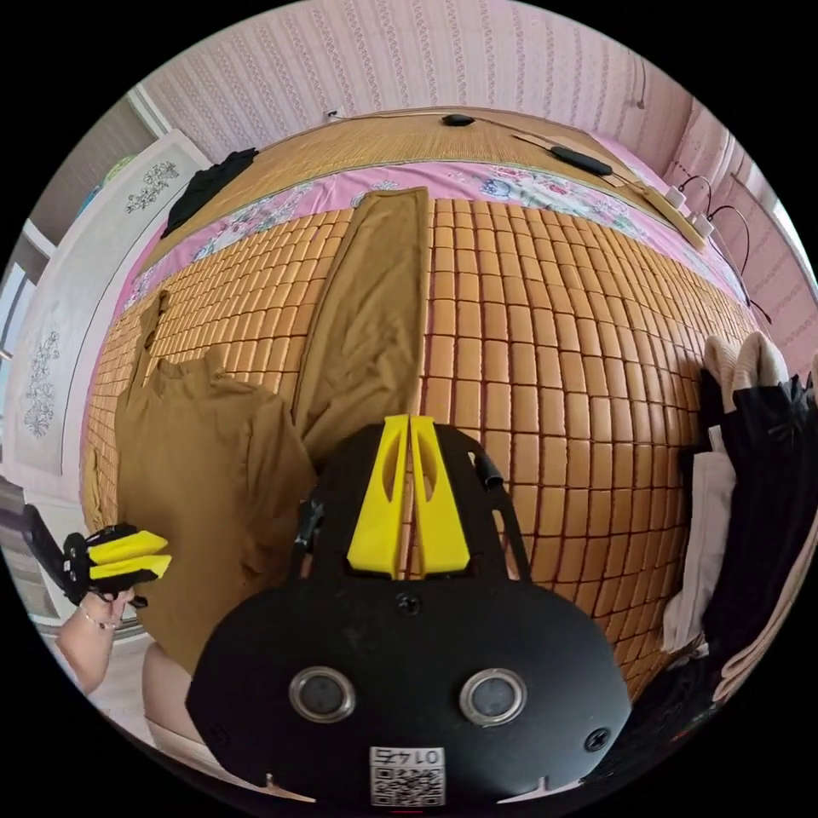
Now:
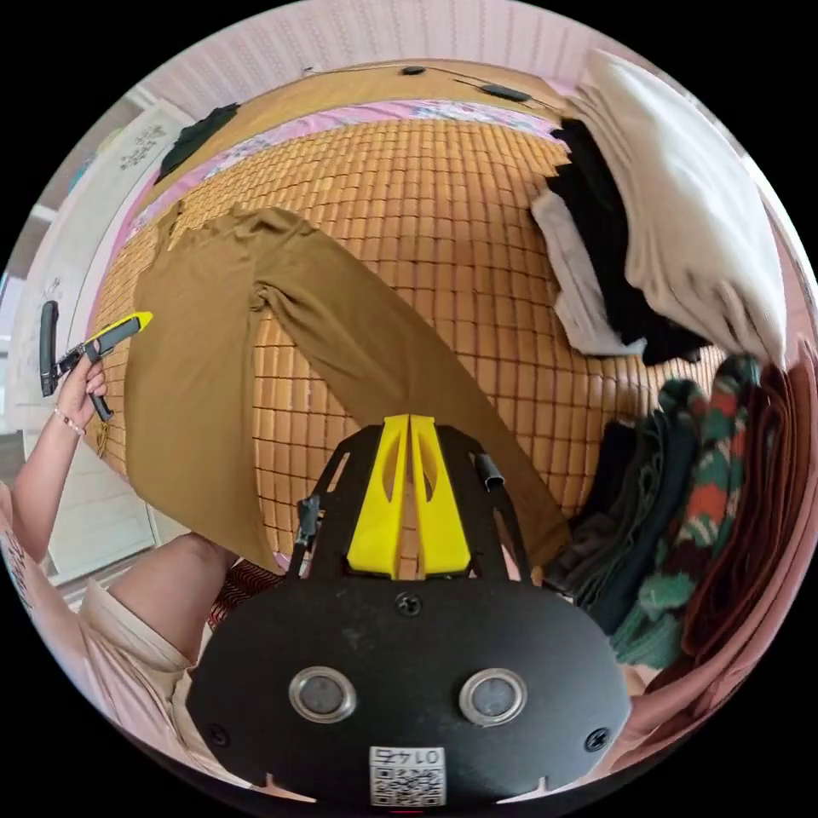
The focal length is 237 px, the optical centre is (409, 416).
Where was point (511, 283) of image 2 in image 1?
[629, 593]
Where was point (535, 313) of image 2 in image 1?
[638, 620]
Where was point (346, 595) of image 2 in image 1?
on the gripper
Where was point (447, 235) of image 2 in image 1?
[575, 534]
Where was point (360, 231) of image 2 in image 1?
hidden
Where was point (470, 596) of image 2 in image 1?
on the gripper
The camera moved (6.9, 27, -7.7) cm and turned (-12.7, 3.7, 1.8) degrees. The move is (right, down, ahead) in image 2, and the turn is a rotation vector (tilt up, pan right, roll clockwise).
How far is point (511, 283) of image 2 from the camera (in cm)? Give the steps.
Match in image 1: (629, 593)
Lens distortion: too large to triangulate
Estimated depth ≈ 23.4 cm
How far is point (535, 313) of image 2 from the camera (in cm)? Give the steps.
Match in image 1: (638, 620)
Lens distortion: too large to triangulate
Estimated depth ≈ 23.2 cm
